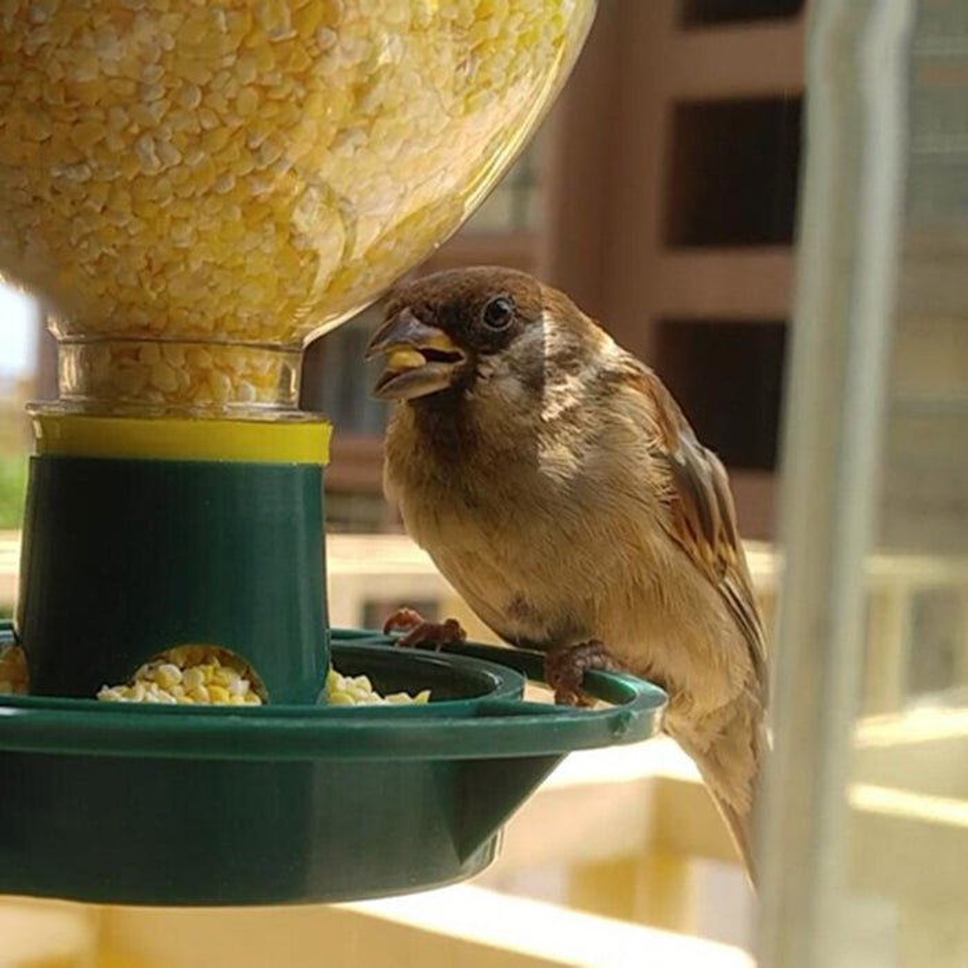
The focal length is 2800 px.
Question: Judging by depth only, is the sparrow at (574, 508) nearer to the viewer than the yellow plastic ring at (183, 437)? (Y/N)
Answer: N

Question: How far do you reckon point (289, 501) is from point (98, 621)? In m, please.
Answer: 0.034

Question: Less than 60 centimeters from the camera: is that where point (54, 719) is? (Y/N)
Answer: Y

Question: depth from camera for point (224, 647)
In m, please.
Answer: 0.416

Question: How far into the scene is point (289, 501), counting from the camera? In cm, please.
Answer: 42.3

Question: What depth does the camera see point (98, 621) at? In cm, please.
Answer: 41.5

